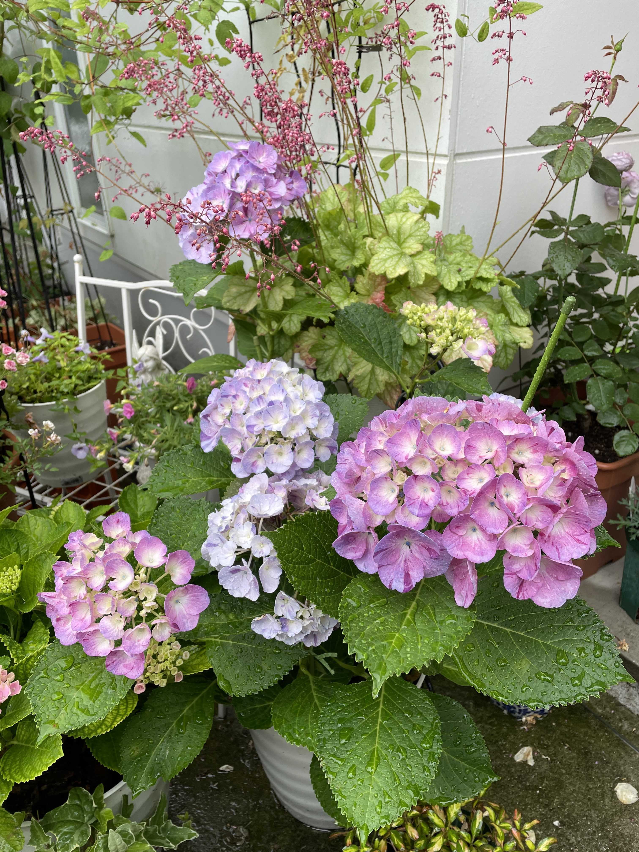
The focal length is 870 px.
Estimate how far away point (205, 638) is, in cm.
73.7
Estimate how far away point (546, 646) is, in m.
0.646
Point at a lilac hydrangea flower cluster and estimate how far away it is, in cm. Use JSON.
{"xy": [469, 497], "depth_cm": 57.9}
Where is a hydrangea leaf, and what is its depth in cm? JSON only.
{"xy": [377, 749], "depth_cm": 64.1}
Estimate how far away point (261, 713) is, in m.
0.803
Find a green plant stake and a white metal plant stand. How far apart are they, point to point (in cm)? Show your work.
Green plant stake: at (549, 351), depth ≈ 59.4 cm
White metal plant stand: at (158, 321), depth ≈ 150.6 cm
Gap across the image ≈ 45.1 cm
Depth gap = 150.6 - 59.4 = 91.2 cm
Total distance = sqrt(gap across the image^2 + depth gap^2) = sqrt(45.1^2 + 91.2^2) = 101.7 cm
